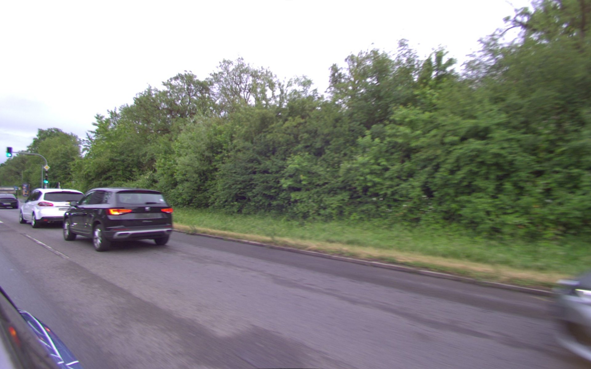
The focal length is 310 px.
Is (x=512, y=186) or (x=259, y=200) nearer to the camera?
(x=512, y=186)

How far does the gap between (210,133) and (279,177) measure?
7685mm

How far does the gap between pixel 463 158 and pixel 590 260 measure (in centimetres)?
379

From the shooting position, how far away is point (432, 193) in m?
10.5

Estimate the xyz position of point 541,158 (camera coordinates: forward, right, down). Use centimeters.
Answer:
(841, 687, -66)

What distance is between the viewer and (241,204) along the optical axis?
50.7ft

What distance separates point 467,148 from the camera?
8.73 meters

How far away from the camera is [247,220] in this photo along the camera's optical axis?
1414 centimetres

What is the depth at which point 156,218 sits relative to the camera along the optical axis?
7.55 meters

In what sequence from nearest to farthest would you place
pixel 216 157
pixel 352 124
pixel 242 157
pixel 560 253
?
1. pixel 560 253
2. pixel 352 124
3. pixel 242 157
4. pixel 216 157

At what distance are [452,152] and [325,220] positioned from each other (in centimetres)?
499

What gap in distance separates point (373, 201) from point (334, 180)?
6.68 ft

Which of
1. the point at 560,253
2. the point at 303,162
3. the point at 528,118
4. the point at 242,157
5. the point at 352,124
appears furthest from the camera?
the point at 242,157

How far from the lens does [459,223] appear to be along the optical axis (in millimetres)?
9267

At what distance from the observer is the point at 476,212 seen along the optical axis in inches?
327

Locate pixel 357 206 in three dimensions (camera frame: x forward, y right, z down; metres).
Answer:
(11.88, 2.59, 0.86)

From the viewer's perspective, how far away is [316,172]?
41.5 ft

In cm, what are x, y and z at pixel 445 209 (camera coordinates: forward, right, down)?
(928, 468, 76)

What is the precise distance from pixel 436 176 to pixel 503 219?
2447 mm

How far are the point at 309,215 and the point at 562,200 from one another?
26.1 ft

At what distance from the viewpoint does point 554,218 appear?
7534mm

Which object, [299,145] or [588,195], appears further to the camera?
[299,145]

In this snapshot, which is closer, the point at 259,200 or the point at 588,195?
the point at 588,195
